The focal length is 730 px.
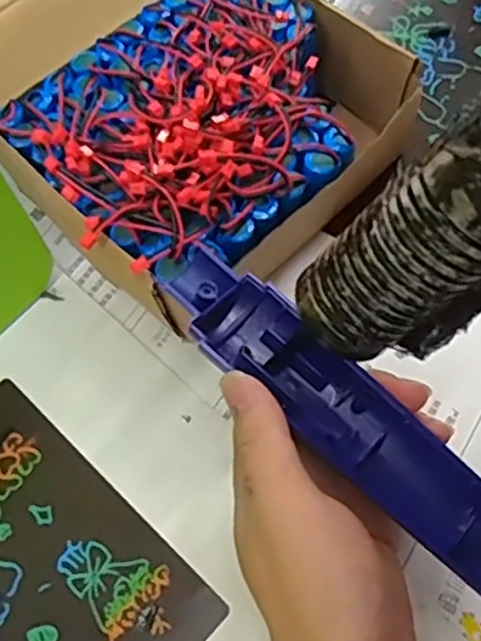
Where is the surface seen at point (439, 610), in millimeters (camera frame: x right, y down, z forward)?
(77, 112, 285)

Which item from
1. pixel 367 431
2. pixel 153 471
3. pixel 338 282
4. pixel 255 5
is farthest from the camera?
pixel 255 5

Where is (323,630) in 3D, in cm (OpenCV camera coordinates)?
(2.4, 9.0, 21.4)

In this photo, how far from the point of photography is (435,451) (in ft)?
0.87

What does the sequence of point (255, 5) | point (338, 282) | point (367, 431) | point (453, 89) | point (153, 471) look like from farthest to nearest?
point (453, 89) → point (255, 5) → point (153, 471) → point (367, 431) → point (338, 282)

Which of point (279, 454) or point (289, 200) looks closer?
point (279, 454)

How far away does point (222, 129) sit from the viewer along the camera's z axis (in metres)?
0.31

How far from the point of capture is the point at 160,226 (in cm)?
29.7

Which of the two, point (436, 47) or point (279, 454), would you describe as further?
point (436, 47)

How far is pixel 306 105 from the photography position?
12.74 inches

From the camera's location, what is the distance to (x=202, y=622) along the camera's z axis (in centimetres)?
28.6

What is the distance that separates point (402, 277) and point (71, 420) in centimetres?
17.9

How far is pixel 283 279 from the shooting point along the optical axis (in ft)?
1.24

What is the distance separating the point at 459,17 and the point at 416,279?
28.5 cm

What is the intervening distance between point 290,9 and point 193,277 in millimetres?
168

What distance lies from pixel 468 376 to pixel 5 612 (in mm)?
219

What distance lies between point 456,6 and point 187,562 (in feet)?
1.15

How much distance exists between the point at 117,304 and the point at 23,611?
141 mm

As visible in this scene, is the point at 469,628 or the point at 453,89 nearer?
the point at 469,628

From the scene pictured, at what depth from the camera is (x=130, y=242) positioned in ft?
1.00

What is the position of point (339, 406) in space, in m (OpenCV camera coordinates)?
(0.038, 0.033, 0.279)

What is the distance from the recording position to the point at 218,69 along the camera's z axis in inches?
13.17

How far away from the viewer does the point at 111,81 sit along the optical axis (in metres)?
0.35
